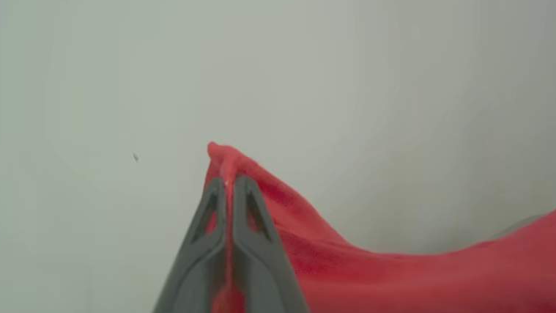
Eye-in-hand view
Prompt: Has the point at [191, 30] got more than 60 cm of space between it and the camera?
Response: no

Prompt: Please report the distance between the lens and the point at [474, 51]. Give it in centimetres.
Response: 66.5

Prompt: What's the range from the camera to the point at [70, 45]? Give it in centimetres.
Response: 32.4

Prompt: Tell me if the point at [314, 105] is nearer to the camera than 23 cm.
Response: no

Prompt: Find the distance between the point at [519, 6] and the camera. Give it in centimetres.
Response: 74.8

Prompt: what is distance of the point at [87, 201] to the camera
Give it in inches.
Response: 14.1

